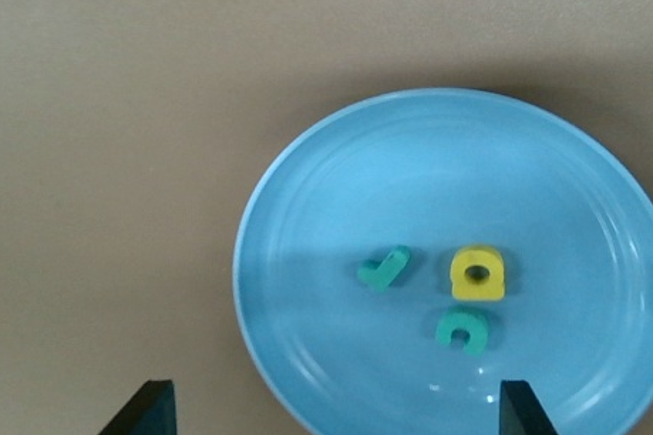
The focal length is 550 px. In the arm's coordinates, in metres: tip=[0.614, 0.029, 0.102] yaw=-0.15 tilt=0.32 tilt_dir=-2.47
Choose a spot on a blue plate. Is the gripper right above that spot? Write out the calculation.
Blue plate: pixel (340, 192)
Going straight down, the gripper lands at: (397, 255)
Error right in the image ≈ -0.027 m
Error up in the image ≈ 0.027 m
Image right, in the arm's axes = (cos(yaw), sin(yaw)) = (cos(-0.15), sin(-0.15)) = (0.989, -0.149)
Image up, in the arm's axes = (-sin(yaw), cos(yaw)) = (0.149, 0.989)
Move = error right × image right + error up × image up = -0.027 × (0.989, -0.149) + 0.027 × (0.149, 0.989) = (-0.023, 0.031) m
New position = tip + move = (0.614, 0.029) + (-0.023, 0.031) = (0.591, 0.060) m
Distance to move = √((-0.023)² + 0.031²) = 0.039 m
Lined up (within 0.02 m)? 0.039 ≥ 0.02, so no
